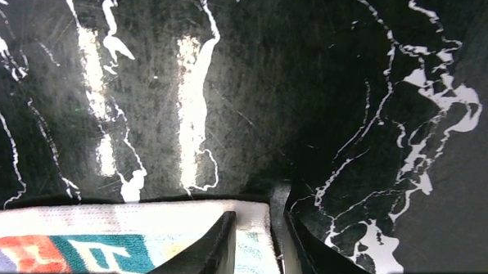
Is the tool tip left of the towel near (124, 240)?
No
